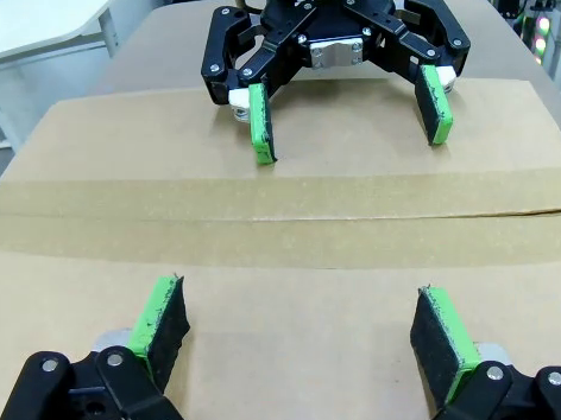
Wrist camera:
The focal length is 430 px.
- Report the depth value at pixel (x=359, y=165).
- 21.1 cm
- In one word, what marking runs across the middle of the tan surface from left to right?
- Stripes
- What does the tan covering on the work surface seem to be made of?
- It seems to be made of cardboard or brown paper.
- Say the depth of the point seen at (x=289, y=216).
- 19.4 cm
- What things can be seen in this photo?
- Two black robot grippers with green-edged fingers, a tan taped surface, and part of a white table are in view.
